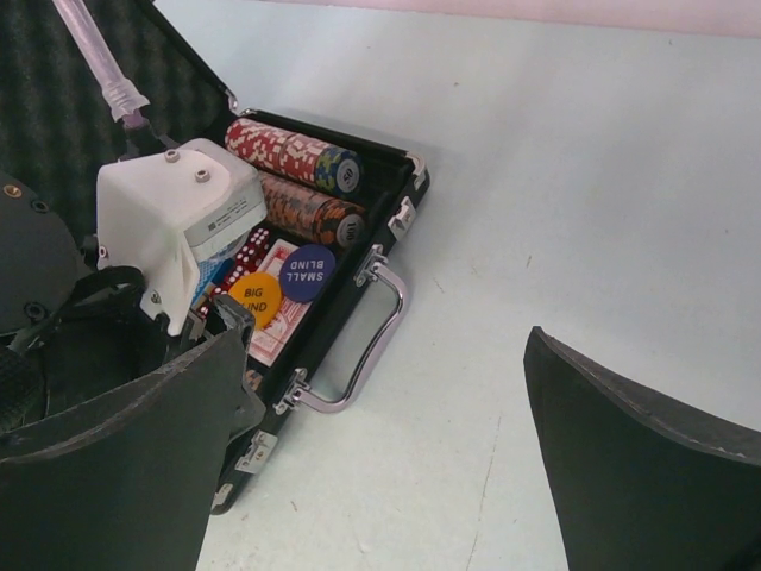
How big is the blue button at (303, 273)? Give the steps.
Actual span ≈ 4.7 cm
Opposite edges: (287, 298), (322, 246)
Apparent span = √((322 − 287)² + (298 − 246)²) = 63 px
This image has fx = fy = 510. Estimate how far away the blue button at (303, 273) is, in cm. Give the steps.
Distance from the camera = focal length × actual span / apparent span = 510 × 4.7 / 63 = 38.0 cm
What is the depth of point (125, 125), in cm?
20.8
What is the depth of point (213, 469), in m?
0.124
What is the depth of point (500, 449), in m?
0.320
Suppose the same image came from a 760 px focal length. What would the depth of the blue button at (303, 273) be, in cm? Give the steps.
Distance from the camera = focal length × actual span / apparent span = 760 × 4.7 / 63 = 56.7 cm
